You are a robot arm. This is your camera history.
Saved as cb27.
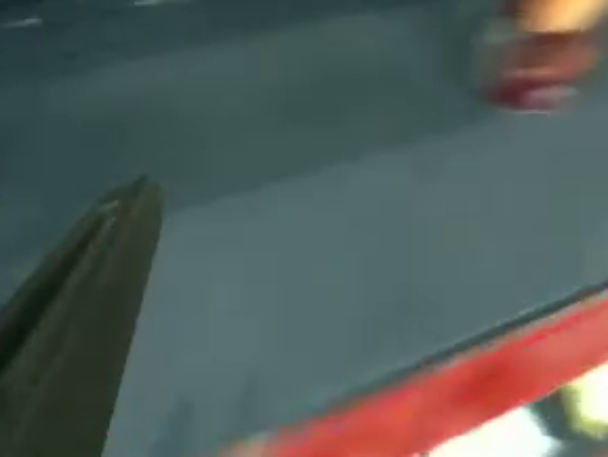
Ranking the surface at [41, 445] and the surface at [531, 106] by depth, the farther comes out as the surface at [531, 106].
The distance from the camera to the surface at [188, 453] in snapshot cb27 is 0.29 m.
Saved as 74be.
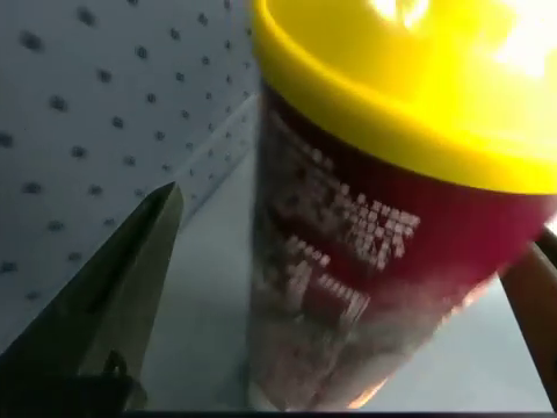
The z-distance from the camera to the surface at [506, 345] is 0.23 m.
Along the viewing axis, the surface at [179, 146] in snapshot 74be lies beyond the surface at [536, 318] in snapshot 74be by 0.16 m.
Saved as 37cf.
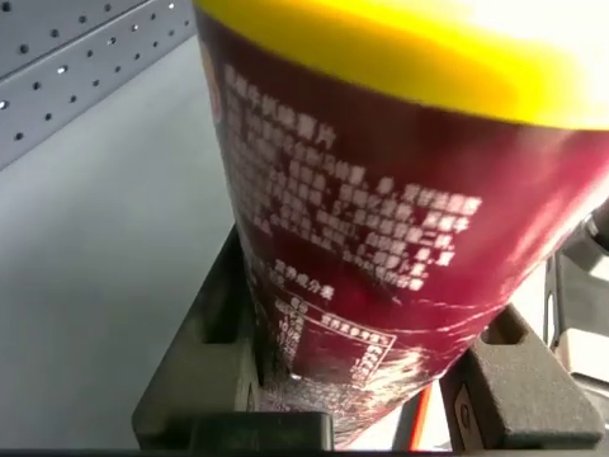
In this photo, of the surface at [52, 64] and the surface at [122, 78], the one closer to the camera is the surface at [52, 64].
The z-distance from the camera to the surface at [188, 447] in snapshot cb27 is 0.29 m.
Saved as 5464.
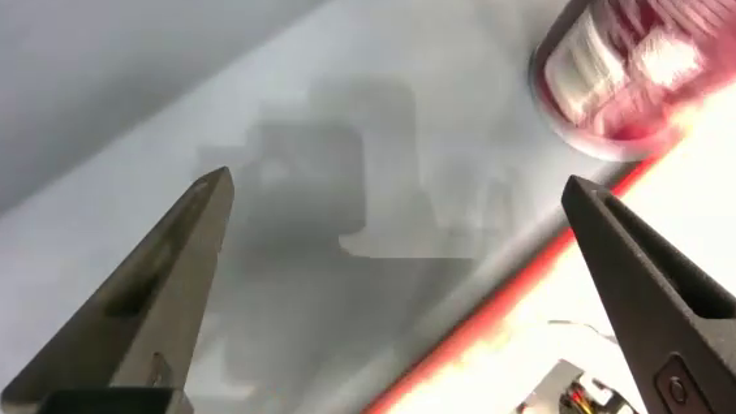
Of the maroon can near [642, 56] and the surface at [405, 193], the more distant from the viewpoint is the surface at [405, 193].
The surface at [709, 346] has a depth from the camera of 0.07 m.
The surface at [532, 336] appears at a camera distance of 0.17 m.
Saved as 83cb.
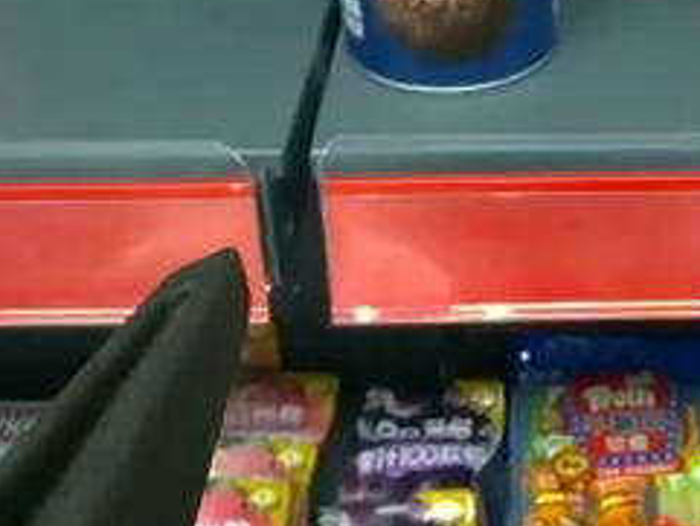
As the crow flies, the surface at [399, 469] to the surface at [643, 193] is 0.44 m.
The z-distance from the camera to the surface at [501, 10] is 0.26 m.
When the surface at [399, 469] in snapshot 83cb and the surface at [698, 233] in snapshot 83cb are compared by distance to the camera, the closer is the surface at [698, 233] in snapshot 83cb.
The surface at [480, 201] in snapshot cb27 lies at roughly 0.39 m from the camera.
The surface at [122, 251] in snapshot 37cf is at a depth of 0.25 m.
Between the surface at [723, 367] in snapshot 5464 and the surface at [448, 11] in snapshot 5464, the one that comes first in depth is the surface at [723, 367] in snapshot 5464.
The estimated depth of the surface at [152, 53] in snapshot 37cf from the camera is 0.37 m.
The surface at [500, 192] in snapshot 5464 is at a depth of 0.17 m.
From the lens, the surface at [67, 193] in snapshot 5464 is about 0.18 m away.
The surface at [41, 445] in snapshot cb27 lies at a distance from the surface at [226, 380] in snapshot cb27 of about 0.23 m.
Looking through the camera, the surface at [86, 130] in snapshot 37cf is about 0.30 m away.
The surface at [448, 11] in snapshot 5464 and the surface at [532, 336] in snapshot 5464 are 0.15 m apart.
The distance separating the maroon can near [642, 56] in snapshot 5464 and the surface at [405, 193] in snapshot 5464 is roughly 0.09 m.
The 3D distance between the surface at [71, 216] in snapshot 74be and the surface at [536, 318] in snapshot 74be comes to 0.19 m.
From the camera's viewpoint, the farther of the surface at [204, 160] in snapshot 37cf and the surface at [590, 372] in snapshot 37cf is the surface at [590, 372] in snapshot 37cf.
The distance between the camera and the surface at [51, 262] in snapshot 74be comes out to 0.19 m.
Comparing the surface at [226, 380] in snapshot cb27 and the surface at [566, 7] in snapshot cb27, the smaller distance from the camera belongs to the surface at [226, 380] in snapshot cb27.
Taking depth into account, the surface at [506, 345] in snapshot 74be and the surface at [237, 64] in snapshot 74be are 0.26 m apart.
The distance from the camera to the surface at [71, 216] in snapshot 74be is 0.19 m.
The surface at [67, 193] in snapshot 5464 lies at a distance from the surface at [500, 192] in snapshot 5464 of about 0.18 m.
